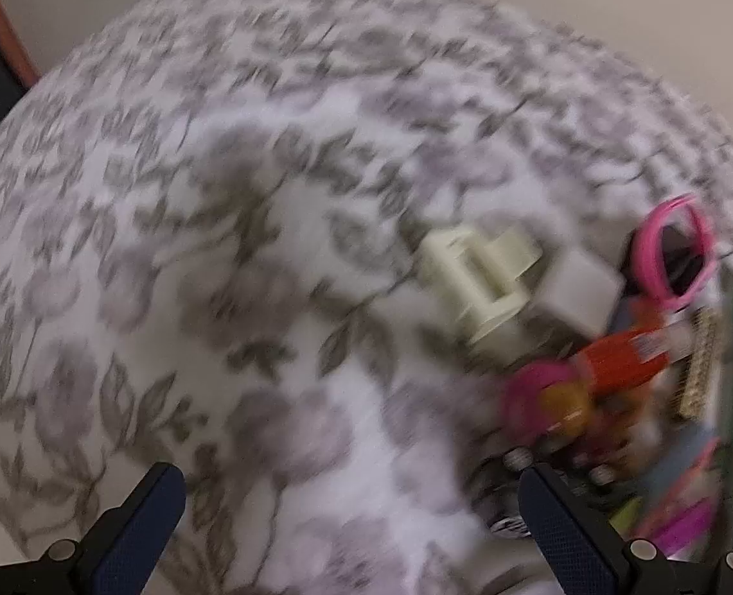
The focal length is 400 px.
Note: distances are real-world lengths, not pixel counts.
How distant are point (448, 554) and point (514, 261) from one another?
14.7 cm

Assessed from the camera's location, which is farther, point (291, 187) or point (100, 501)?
point (291, 187)

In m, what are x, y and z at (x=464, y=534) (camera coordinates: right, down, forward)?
(0.048, 0.110, 0.158)

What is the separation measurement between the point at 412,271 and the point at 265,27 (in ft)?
1.121

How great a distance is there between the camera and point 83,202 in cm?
25.4

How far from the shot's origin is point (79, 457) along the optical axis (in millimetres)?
172

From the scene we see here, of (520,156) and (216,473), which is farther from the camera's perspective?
(520,156)

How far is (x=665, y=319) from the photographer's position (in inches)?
7.04

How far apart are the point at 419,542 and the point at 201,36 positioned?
51.5 cm

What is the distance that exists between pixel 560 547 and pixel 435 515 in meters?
0.098

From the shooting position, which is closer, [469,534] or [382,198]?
[469,534]

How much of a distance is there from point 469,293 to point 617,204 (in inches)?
6.33

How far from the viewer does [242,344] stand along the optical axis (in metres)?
0.199

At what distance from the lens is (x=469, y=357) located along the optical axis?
19.5 cm

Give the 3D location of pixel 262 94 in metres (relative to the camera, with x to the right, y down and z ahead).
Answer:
(-0.083, -0.172, 0.290)

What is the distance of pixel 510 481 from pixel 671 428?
12.9 cm

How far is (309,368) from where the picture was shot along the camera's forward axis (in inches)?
7.62

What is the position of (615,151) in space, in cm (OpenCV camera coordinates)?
(20.0, -12.5, 25.8)

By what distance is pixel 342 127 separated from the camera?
26.5 cm

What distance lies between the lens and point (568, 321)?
0.177m

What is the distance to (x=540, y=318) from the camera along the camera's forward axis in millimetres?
193
